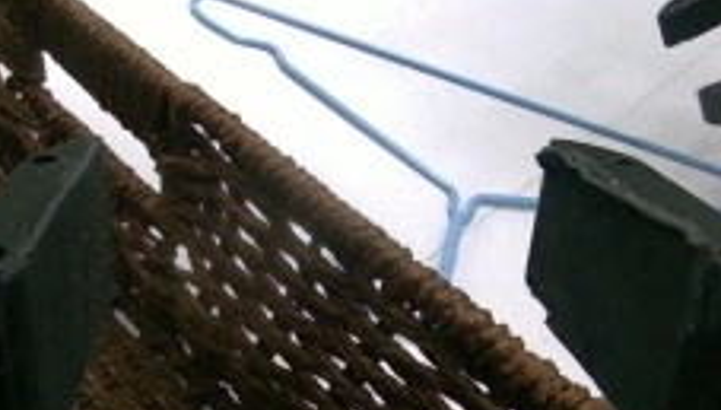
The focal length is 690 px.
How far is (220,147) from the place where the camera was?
7.18 inches

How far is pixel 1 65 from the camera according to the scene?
0.838ft

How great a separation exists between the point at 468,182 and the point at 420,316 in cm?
22.0

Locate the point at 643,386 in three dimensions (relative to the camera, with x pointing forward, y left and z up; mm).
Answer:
(90, -35, -23)

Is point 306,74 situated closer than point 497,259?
No

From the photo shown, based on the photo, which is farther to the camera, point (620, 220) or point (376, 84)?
point (376, 84)

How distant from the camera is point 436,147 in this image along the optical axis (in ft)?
1.252

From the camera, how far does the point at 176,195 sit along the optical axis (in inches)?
8.07

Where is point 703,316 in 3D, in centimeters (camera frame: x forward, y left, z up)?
(8.2, -3.8, -1.3)

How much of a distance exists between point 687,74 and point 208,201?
1.337 feet

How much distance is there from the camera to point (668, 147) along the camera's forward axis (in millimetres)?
426

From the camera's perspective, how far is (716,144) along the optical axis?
44.3 centimetres

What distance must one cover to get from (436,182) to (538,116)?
0.099 metres

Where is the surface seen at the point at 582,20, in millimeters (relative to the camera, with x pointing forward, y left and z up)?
(521, -156, 130)

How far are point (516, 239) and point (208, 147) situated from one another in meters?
0.197

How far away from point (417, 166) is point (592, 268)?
0.264m

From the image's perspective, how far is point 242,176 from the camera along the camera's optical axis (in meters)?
0.182

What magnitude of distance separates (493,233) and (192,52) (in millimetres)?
198

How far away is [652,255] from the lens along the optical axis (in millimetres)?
90

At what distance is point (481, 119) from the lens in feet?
1.343

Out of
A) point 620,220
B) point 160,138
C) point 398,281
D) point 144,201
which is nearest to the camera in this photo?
point 620,220

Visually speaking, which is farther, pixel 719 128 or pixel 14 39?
pixel 719 128

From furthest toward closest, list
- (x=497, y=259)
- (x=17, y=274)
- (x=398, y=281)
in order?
(x=497, y=259) > (x=398, y=281) > (x=17, y=274)
